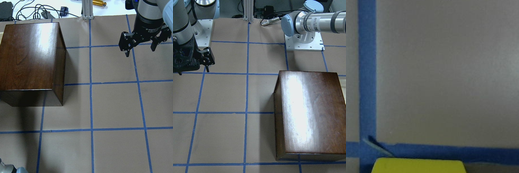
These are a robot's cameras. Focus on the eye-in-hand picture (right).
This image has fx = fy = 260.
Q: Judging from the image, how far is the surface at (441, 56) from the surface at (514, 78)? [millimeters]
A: The straight-line distance between the surface at (441, 56) and the surface at (514, 78) is 44 mm.
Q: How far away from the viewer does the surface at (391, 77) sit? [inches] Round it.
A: The depth of the surface at (391, 77) is 6 in.
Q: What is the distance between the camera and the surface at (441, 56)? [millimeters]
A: In camera coordinates, the surface at (441, 56) has a depth of 153 mm.
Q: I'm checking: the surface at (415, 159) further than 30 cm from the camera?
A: No
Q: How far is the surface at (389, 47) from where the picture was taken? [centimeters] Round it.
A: Along the camera's viewing axis, the surface at (389, 47) is 15 cm out.
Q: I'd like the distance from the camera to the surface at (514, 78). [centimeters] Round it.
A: The surface at (514, 78) appears at a camera distance of 16 cm.
